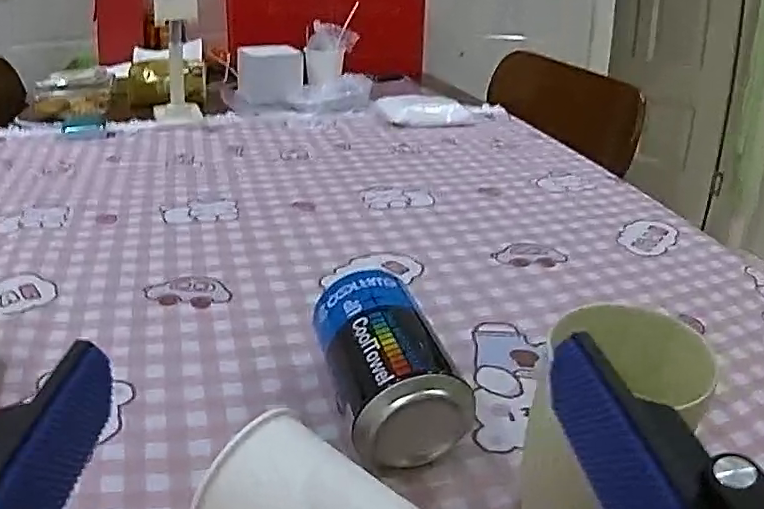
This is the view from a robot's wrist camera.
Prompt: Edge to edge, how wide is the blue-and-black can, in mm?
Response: Best guess: 59 millimeters.

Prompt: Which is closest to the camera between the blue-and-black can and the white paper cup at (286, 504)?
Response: The white paper cup is nearer.

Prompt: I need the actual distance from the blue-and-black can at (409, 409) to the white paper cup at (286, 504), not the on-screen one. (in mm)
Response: 87 millimeters or so.

